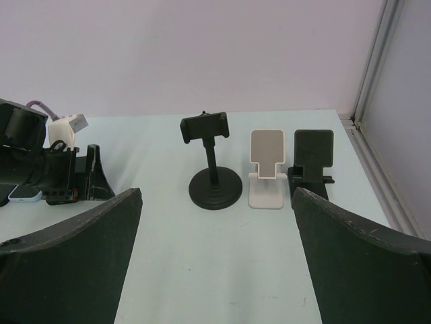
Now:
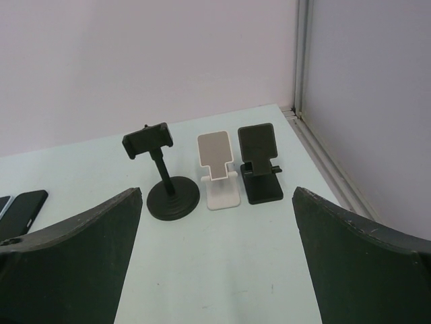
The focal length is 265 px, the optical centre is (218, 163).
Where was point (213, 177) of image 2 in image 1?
[260, 175]
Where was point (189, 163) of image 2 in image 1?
[236, 155]
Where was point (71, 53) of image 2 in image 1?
[141, 30]
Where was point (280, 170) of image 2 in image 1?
[332, 181]
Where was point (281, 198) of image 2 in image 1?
hidden
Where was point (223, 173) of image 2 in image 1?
[271, 172]
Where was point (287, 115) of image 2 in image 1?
[345, 124]
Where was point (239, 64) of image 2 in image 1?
[304, 63]
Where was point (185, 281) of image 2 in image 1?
[216, 273]
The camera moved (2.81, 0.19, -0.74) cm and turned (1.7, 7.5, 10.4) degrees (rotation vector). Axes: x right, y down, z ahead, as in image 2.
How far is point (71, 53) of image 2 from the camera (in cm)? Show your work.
Match in image 1: (141, 30)
Lens distortion: small
With the camera's turn undone = (141, 30) rotated by (-1.7, -7.5, -10.4) degrees = (80, 53)
Disparity in x = 80 - 71 = 9 px, too small to triangulate
Estimated depth ≈ 63.2 cm
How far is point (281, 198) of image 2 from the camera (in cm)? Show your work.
Match in image 1: hidden, so can't triangulate
Estimated depth ≈ 51.3 cm
